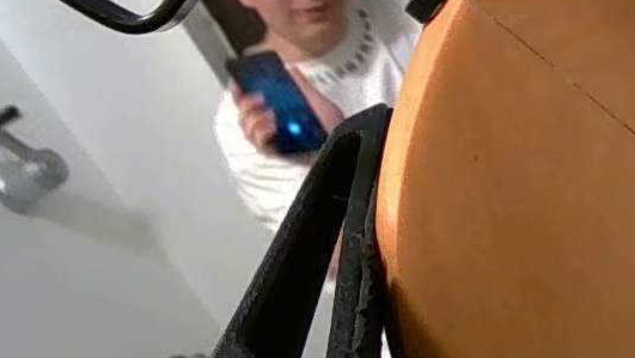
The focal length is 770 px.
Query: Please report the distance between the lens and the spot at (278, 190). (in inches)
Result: It's 46.4 inches away.
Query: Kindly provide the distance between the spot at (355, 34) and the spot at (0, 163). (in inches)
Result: I'd say 25.2 inches.
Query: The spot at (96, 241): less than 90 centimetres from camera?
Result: no
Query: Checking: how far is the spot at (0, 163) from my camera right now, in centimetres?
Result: Close to 141.9 centimetres.
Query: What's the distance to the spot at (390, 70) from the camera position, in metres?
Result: Roughly 1.238 metres.
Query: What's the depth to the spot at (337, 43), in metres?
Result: Depth: 1.237 metres.
